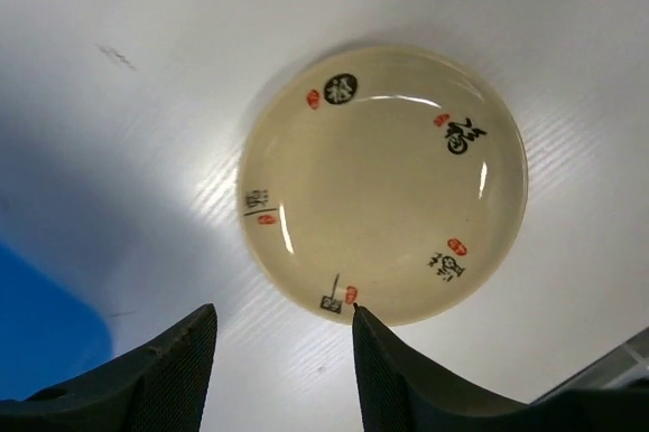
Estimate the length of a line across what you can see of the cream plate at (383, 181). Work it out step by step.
Actual size ≈ 15.1 cm
Opposite edges: (239, 185), (526, 185)
Apparent size = 526 - 239 = 287 px
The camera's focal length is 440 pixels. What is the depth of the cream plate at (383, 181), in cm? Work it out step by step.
Depth = focal length × actual size / apparent size = 440 × 15.1 / 287 = 23.1 cm
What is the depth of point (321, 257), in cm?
25.8
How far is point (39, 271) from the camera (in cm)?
28.4
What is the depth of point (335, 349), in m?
0.290
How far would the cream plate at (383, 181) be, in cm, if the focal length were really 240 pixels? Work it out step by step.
Depth = focal length × actual size / apparent size = 240 × 15.1 / 287 = 12.6 cm
